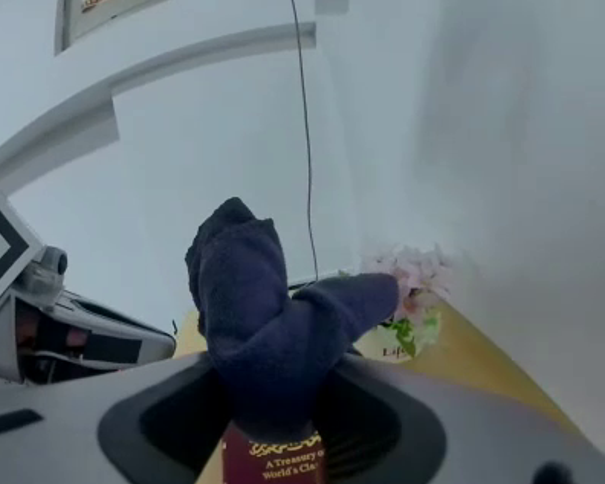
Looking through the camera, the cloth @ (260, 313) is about 9.1 centimetres away.
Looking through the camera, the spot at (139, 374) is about 6.4 centimetres away.
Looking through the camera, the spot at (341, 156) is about 68.2 centimetres away.
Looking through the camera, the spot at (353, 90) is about 60.4 centimetres away.
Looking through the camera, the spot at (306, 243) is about 74.3 centimetres away.
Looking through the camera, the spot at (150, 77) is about 51.7 centimetres away.
